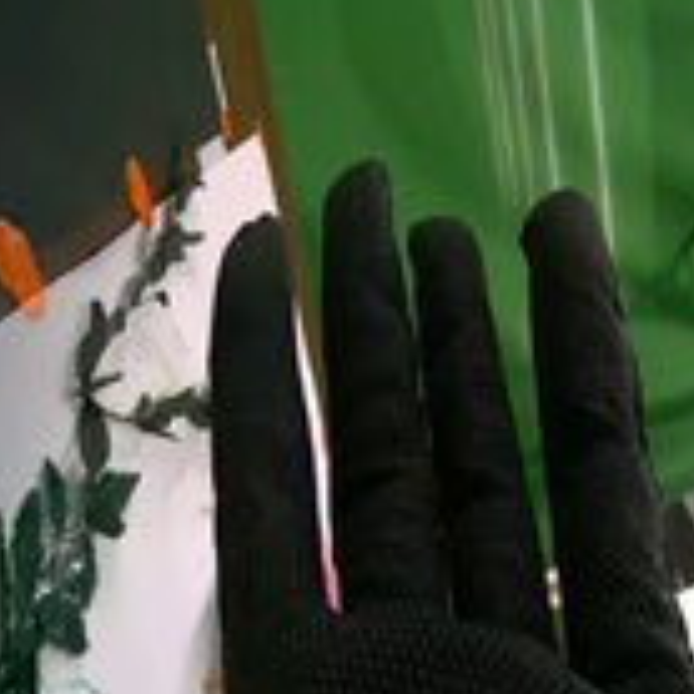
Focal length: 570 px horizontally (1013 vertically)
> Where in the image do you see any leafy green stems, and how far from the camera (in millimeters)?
(57,565), 205 mm
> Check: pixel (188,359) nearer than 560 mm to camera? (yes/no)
yes
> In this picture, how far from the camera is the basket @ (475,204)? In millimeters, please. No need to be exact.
I don't see any basket in this image.
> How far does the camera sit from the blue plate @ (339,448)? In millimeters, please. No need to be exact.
This photo doesn't show any blue plate.
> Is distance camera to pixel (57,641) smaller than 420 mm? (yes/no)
yes
